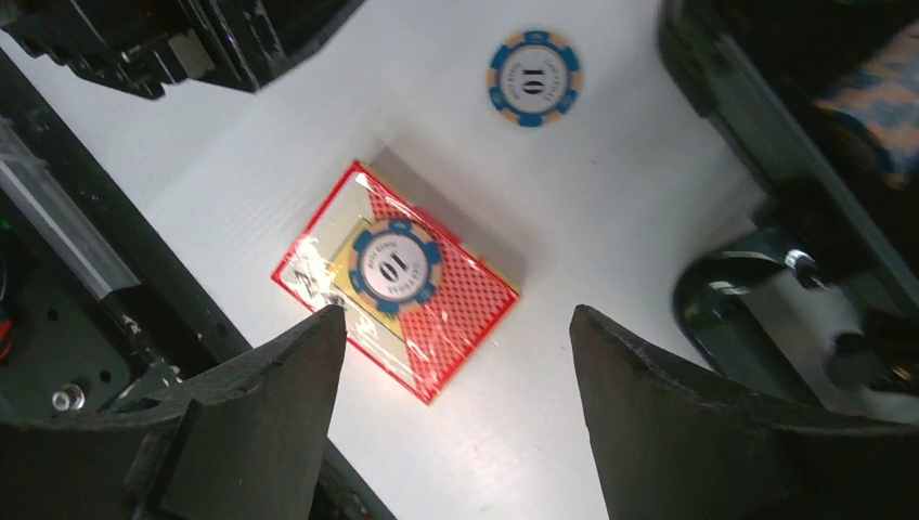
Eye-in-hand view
Input: Moving forward 16 cm along where it's aimed, does the hand stay short of the blue-and-white poker chip at (534, 73)?
Output: No.
Input: Does the ray from the fingers go within 2 cm of the blue-and-white poker chip at (534, 73)?
Output: No.
